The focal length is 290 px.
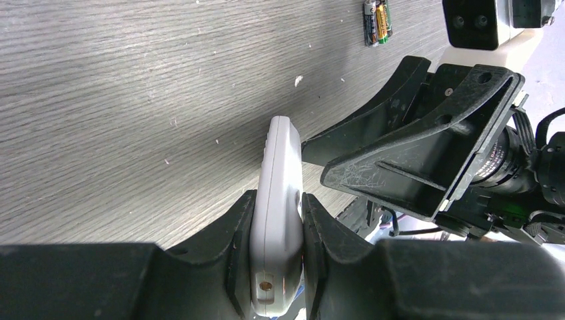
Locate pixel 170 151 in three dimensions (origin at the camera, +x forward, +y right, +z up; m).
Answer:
(0.162, -0.063, 0.005)

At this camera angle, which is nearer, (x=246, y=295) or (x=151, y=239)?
(x=246, y=295)

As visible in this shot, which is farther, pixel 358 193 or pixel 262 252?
pixel 358 193

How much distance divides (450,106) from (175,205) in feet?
0.58

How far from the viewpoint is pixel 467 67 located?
0.19m

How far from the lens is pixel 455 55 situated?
0.709ft

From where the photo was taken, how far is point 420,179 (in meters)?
0.18

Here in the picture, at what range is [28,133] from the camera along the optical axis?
112 mm

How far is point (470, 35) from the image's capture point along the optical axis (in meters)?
0.20

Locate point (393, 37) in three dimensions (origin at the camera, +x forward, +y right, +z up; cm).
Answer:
(32.0, 12.4, 13.8)

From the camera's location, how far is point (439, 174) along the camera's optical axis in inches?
7.31

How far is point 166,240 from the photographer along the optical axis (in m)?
0.18

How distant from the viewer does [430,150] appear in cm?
18.2

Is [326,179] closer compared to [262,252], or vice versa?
[262,252]

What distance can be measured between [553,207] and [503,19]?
6.49 inches

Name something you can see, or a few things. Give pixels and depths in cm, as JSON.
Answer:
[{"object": "white remote control", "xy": [280, 167], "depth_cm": 14.3}, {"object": "batteries", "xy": [376, 21], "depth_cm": 26.9}]

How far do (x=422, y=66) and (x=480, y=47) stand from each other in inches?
1.53

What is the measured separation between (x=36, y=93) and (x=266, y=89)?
126 mm
